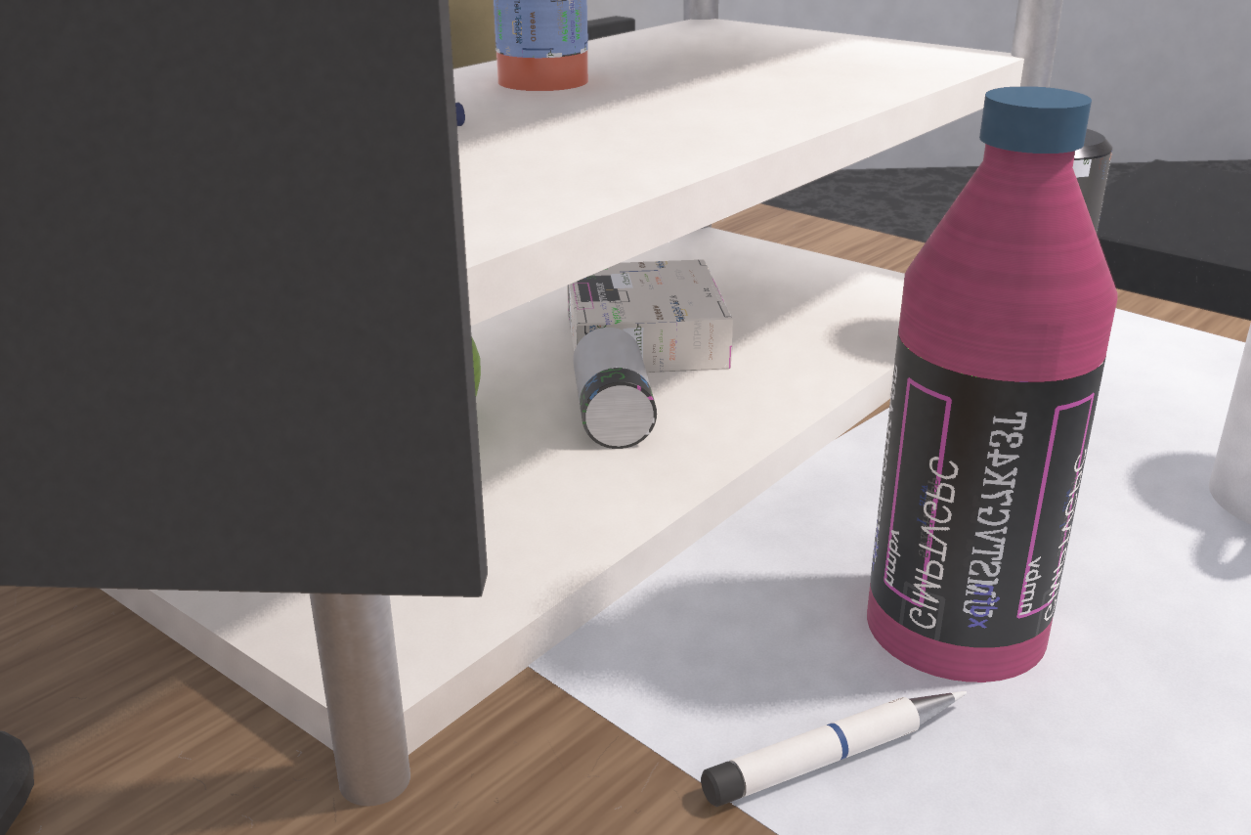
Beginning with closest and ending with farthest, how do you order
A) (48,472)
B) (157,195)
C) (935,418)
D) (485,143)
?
(157,195) → (48,472) → (935,418) → (485,143)

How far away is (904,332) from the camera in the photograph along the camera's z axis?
1.237ft

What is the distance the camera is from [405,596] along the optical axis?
0.422m

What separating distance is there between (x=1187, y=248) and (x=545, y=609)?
1911 millimetres

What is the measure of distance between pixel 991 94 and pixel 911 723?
7.76 inches

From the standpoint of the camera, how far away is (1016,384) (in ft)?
1.159

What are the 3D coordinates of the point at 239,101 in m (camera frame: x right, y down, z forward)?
(-0.063, -0.051, 0.190)

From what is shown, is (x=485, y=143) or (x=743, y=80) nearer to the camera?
(x=485, y=143)

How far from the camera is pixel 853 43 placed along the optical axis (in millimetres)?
654

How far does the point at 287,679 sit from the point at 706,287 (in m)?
0.319

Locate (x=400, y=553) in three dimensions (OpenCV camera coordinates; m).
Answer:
(-0.044, 0.027, 0.230)

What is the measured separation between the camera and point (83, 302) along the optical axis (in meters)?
0.208

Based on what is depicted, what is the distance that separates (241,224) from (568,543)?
0.882 feet

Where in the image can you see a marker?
(820, 747)

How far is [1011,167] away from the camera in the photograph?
34.5 cm

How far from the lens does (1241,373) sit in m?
0.491

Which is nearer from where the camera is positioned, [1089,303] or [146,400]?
[146,400]

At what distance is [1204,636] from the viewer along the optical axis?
0.428m

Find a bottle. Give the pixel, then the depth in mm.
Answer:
(993, 402), 357 mm
